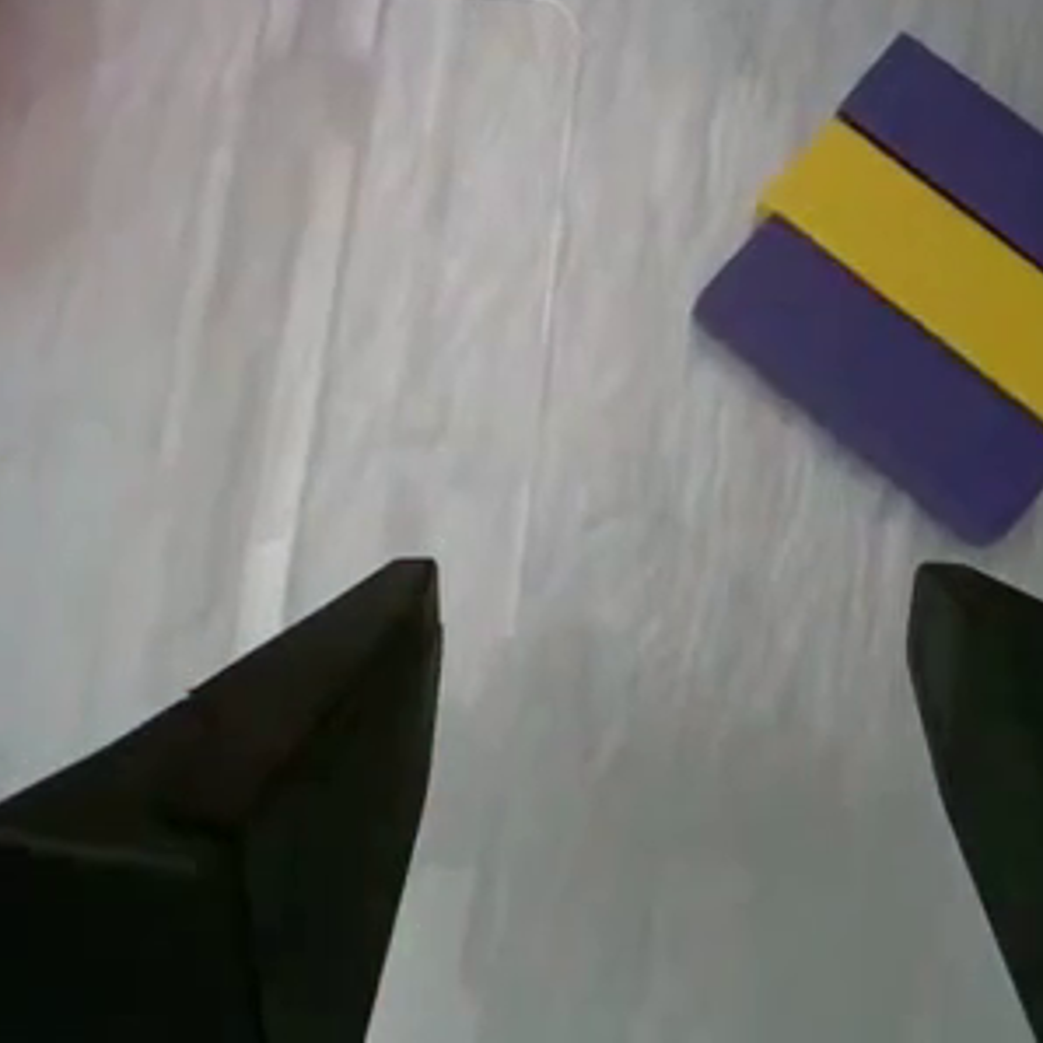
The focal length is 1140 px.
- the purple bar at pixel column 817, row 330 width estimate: 0.028 meters
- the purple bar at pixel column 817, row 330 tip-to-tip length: 0.075 meters
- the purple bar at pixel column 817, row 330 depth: 0.228 meters
